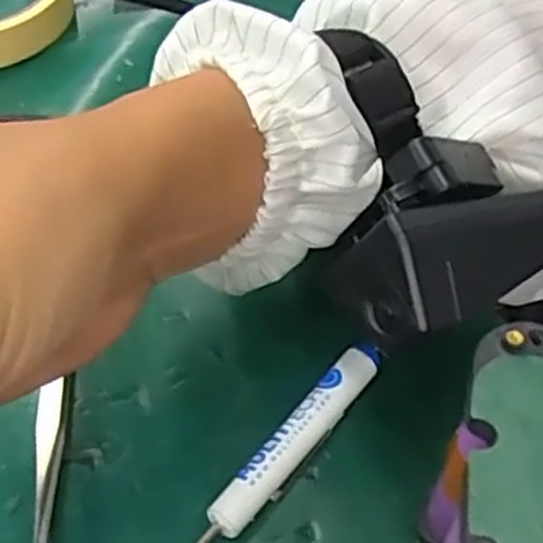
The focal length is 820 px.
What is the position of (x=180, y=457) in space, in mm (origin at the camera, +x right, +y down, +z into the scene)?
(-27, 55, 243)

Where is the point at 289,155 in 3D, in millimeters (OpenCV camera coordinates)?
(4, -29, 201)

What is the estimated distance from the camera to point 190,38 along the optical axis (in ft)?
0.702

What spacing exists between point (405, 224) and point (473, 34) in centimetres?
6.8

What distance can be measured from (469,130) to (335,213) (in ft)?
0.165

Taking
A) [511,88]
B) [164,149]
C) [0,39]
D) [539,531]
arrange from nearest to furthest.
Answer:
[539,531] → [164,149] → [511,88] → [0,39]

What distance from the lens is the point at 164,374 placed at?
0.261 metres

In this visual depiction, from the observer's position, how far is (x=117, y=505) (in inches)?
9.19

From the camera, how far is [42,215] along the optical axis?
0.149m

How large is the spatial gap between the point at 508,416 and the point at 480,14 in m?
0.121

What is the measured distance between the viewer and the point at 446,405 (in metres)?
0.253

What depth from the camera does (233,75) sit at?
0.201 meters

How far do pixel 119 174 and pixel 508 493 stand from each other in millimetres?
97

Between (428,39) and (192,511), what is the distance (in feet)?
0.495

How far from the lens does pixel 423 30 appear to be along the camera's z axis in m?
0.238

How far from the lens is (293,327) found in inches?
10.77

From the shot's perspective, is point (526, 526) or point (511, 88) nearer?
point (526, 526)

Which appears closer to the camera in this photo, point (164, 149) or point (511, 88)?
point (164, 149)

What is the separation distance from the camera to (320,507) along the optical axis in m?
0.239

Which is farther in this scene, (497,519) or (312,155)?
(312,155)

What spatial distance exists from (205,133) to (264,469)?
10.1 cm

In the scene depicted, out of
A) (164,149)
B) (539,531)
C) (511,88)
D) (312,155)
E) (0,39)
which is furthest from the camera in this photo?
(0,39)

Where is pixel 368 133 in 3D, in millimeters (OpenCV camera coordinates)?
(26, -37, 221)
